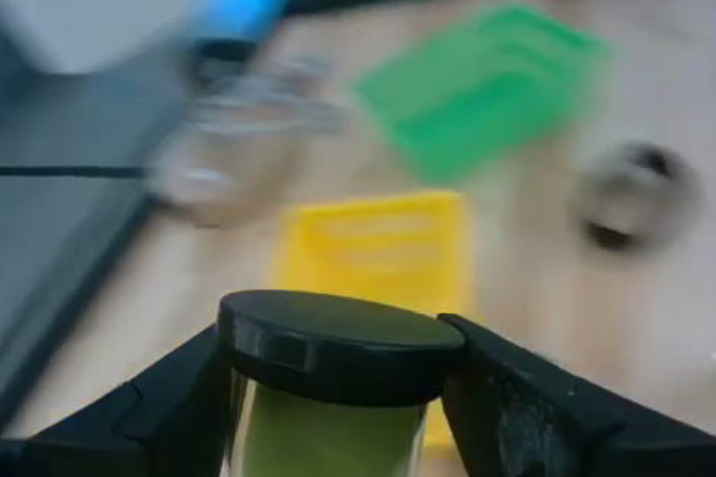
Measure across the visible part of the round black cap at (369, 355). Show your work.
Physical size ≈ 4.1 cm
Endpoints: (218, 330), (453, 369)
Apparent size = √((453 - 218)² + (369 - 330)²) = 238 px
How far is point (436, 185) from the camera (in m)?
0.385
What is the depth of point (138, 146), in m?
2.391
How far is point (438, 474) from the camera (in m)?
0.257
